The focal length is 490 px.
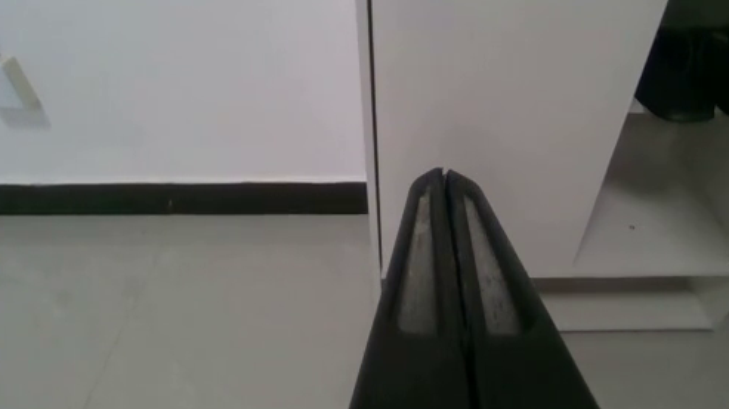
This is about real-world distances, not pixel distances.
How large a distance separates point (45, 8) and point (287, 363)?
1.814 feet

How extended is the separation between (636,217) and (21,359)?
33.64 inches

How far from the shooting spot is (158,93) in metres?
0.725

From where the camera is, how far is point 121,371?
2.179 ft

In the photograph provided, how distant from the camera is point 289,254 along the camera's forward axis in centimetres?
78.9

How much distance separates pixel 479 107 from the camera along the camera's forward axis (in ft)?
1.347

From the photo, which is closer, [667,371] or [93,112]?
[667,371]

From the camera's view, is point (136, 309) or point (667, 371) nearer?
point (667, 371)

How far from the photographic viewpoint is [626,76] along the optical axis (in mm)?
390

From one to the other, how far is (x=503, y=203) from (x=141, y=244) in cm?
61.2

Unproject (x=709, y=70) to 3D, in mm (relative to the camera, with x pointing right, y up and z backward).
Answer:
(380, 149, -505)

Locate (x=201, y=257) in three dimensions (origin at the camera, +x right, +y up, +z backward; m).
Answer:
(-0.258, -0.085, -0.798)

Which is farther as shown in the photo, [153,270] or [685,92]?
[153,270]

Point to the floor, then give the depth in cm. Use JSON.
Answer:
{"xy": [156, 321], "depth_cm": 71.7}

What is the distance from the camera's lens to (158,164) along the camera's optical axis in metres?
0.810

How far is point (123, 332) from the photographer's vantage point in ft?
2.318

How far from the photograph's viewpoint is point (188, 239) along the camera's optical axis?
82.6cm

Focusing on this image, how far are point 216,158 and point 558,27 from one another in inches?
22.92
